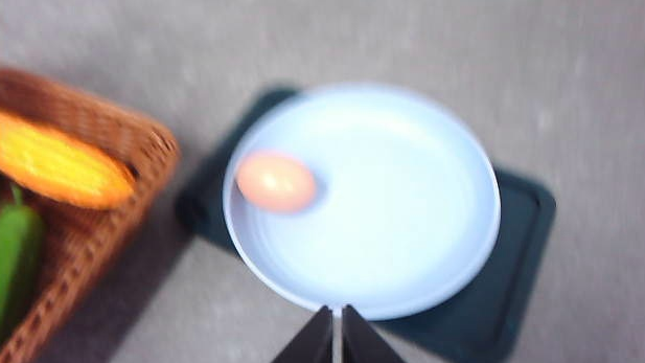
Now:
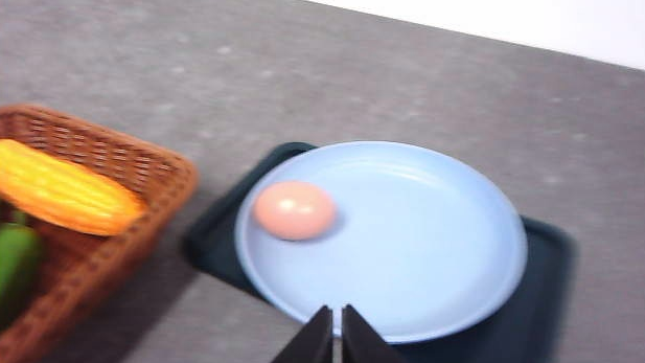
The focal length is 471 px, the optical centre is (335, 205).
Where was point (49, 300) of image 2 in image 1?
[54, 290]
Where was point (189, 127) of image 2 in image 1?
[172, 69]
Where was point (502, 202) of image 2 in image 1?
[485, 163]
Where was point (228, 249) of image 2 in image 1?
[219, 213]
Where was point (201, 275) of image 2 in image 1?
[195, 241]
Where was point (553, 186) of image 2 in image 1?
[544, 131]
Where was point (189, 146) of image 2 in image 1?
[174, 94]
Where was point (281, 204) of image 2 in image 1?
[266, 175]
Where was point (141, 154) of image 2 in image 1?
[123, 125]
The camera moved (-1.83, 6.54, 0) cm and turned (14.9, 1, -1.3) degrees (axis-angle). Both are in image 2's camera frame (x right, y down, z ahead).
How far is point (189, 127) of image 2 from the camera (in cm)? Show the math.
Match in image 1: (172, 69)
Lens distortion: small
Without the rotation = (172, 69) rotated by (-14.9, -1, 1.3) degrees = (171, 191)
Disparity in y = 191 − 127 = 64 px
Pixels from centre = 191 − 205 = -14 px
Depth = (focal length × move down − pixels from centre × move ahead) / disparity = (471 × 6.54 − (-14) × 0) / 64 = (3080.34 − 0) / 64 = 3080.34 / 64 = 48.1 cm
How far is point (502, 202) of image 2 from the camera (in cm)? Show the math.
Match in image 1: (485, 163)
Lens distortion: small
Without the rotation = (485, 163) rotated by (-14.9, -1, 1.3) degrees = (477, 290)
Disparity in y = 290 − 202 = 88 px
Pixels from centre = 290 − 205 = 85 px
Depth = (focal length × move down − pixels from centre × move ahead) / disparity = (471 × 6.54 − 85 × 0) / 88 = (3080.34 − 0) / 88 = 3080.34 / 88 = 35.0 cm
